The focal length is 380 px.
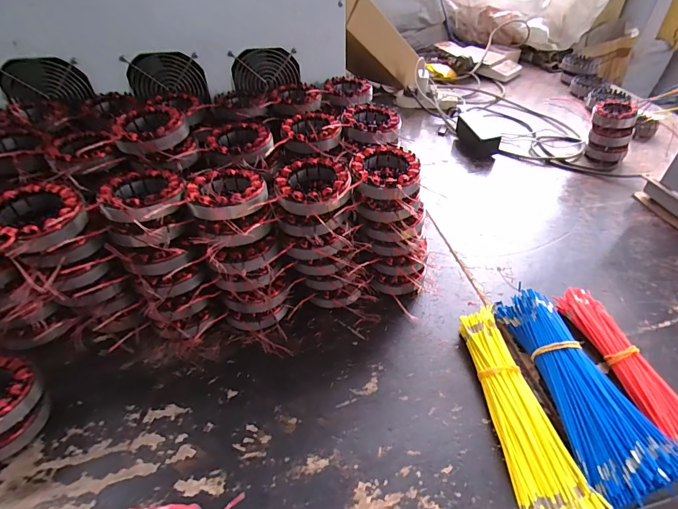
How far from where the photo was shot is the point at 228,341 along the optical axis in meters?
0.513

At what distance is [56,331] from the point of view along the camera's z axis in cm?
51.5

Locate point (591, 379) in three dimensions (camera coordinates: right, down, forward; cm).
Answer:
(28.4, 14.0, 40.4)

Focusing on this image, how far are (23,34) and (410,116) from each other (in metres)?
0.788

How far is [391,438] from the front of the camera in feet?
1.327

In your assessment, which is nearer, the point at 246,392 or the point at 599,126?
the point at 246,392

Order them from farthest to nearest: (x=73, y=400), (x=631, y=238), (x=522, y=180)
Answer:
(x=522, y=180) → (x=631, y=238) → (x=73, y=400)

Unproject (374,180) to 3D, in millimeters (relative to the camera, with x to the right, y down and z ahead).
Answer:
(42, -84, 435)

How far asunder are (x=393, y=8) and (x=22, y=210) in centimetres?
142.4

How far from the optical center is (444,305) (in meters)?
0.538

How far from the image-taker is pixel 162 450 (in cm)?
41.2

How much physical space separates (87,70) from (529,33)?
4.544 ft

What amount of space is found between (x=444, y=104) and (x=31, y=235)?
90.8 cm

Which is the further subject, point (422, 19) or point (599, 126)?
point (422, 19)

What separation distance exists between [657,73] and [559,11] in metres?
0.659

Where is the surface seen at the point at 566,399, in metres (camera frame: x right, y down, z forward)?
(0.251, 0.160, 0.399)

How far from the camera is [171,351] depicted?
0.505 meters

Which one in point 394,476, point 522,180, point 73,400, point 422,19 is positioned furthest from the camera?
point 422,19

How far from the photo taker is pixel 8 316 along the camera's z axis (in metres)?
0.465

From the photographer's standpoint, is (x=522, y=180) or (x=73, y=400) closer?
(x=73, y=400)

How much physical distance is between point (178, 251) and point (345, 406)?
26.2cm

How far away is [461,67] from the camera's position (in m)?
1.218

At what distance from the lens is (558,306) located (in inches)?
20.14
